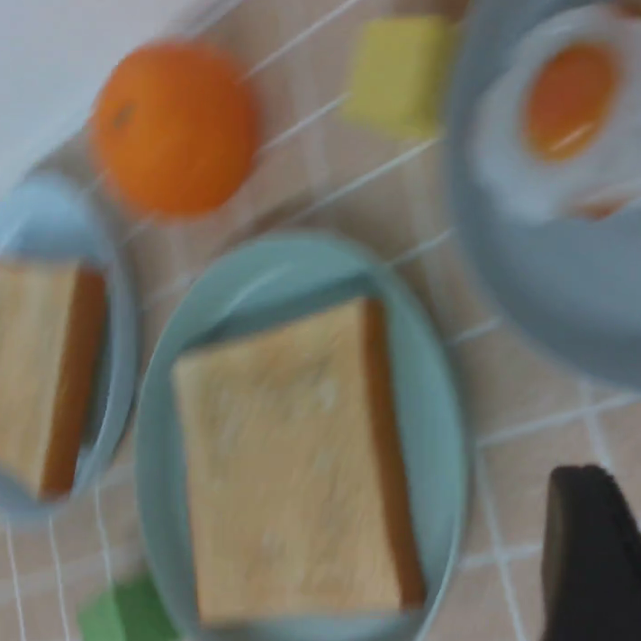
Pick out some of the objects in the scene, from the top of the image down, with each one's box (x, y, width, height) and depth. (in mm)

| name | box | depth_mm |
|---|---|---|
| yellow block | [342, 15, 114, 124] | 294 |
| orange fruit | [89, 42, 170, 176] | 353 |
| light green plate | [135, 235, 335, 406] | 366 |
| bread slice | [173, 298, 252, 327] | 332 |

